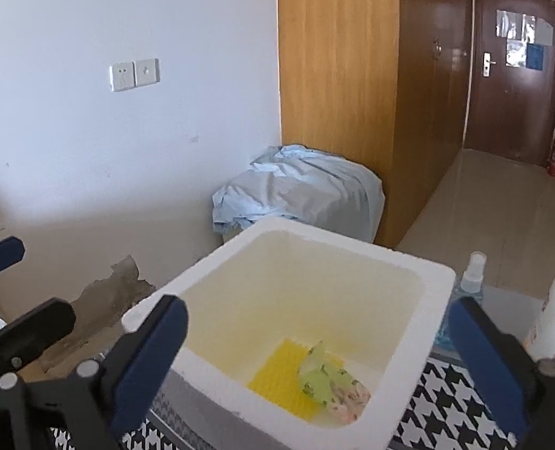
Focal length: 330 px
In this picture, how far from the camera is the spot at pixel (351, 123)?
4.5 ft
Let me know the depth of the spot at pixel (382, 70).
3.8 ft
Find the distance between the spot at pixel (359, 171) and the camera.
4.4 ft
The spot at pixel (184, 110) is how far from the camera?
3.7 ft
